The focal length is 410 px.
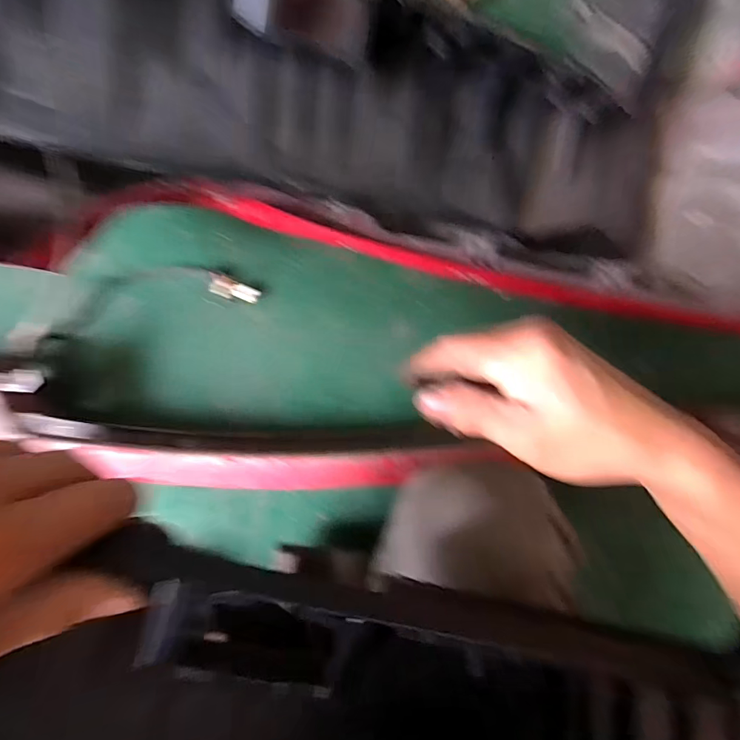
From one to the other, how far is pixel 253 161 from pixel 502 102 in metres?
0.281

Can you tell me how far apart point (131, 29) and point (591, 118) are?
1.625 ft

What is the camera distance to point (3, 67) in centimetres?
30.8

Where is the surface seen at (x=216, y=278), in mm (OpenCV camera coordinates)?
(-217, -129, 585)

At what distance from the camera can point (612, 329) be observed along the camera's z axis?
75.6cm

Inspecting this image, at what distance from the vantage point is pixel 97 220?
1.470 feet

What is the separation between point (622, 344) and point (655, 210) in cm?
23.0

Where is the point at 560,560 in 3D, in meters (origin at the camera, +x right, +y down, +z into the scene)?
(0.135, 0.135, 0.294)

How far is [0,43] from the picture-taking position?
1.004ft

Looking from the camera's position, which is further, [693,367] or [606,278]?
[693,367]

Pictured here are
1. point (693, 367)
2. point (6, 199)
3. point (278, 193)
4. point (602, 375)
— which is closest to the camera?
point (602, 375)

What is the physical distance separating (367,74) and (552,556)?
43.9 cm

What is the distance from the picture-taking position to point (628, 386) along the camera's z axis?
20.4 centimetres

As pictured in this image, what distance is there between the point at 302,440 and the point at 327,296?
0.721 ft

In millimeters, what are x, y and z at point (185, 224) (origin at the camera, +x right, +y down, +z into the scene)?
(-259, -204, 581)

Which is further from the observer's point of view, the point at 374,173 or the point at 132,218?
the point at 132,218

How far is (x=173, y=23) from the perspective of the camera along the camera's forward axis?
1.051ft

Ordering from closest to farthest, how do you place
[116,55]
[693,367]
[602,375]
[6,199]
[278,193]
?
1. [602,375]
2. [116,55]
3. [6,199]
4. [278,193]
5. [693,367]

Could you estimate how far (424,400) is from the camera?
24.2cm

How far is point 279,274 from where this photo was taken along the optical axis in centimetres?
61.3

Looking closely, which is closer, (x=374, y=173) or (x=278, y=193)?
(x=374, y=173)

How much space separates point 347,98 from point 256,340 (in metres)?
0.344

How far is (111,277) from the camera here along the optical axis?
55.4 centimetres
